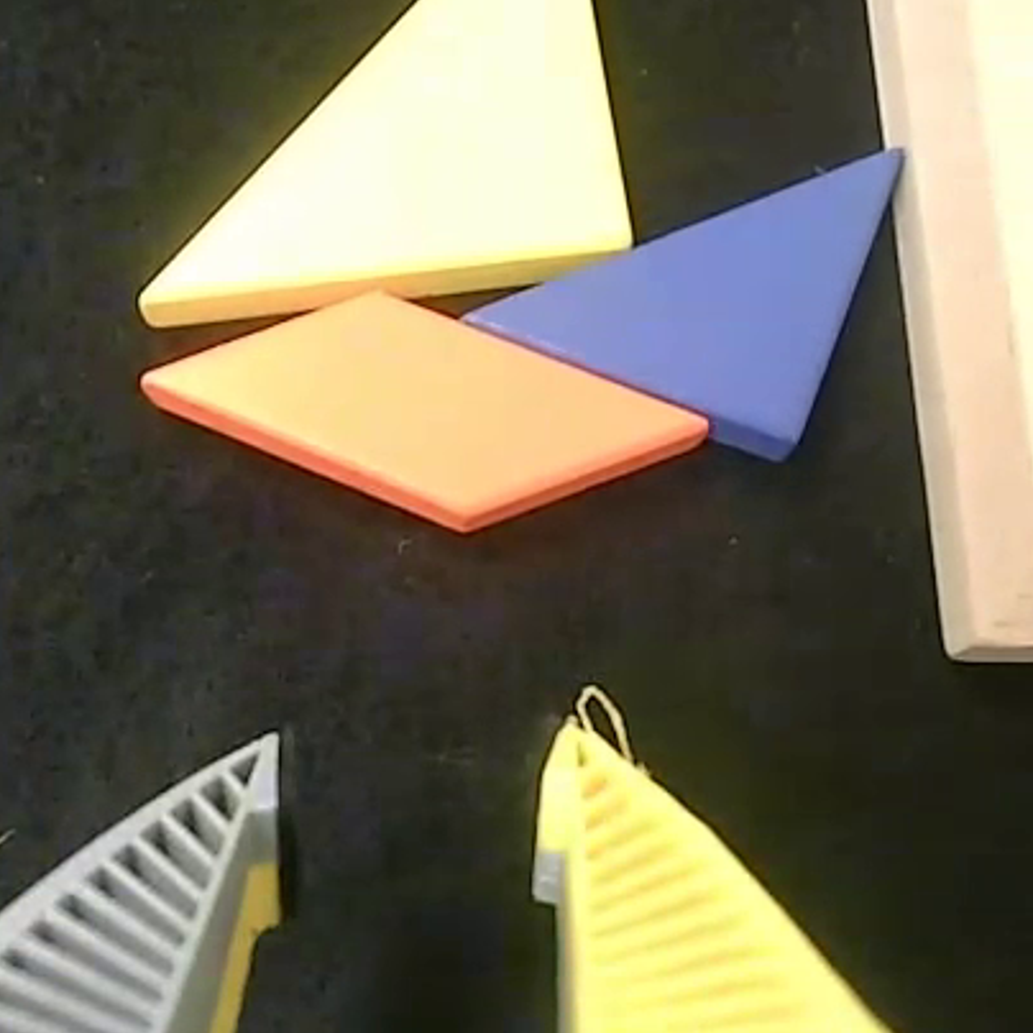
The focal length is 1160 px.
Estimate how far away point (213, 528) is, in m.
0.158
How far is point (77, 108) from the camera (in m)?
0.176
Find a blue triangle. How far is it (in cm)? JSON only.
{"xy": [727, 302], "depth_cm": 15.6}
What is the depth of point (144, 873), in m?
0.111
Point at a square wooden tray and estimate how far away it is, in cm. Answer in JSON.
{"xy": [1013, 379], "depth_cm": 15.2}
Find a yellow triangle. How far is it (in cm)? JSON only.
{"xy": [433, 162], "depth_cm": 16.4}
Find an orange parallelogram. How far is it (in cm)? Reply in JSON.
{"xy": [420, 412], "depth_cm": 15.3}
